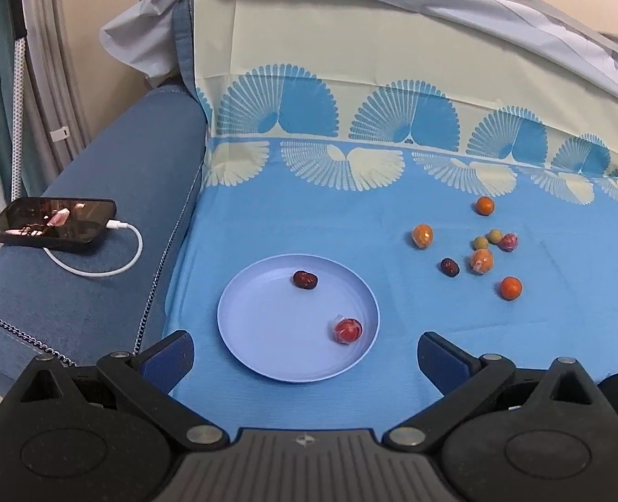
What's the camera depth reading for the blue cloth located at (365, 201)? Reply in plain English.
Along the camera's viewing axis, the blue cloth located at (365, 201) is 64.5 centimetres out.
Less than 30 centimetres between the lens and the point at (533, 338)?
No
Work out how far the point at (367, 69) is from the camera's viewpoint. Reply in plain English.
Along the camera's viewing axis, the point at (367, 69) is 67.7 centimetres out.
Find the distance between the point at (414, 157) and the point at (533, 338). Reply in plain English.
A string stretched from the point at (414, 157) to the point at (533, 338) would measure 49.9 centimetres.
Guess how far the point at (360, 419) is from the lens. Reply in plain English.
The camera sees the point at (360, 419) at a depth of 34.4 centimetres.
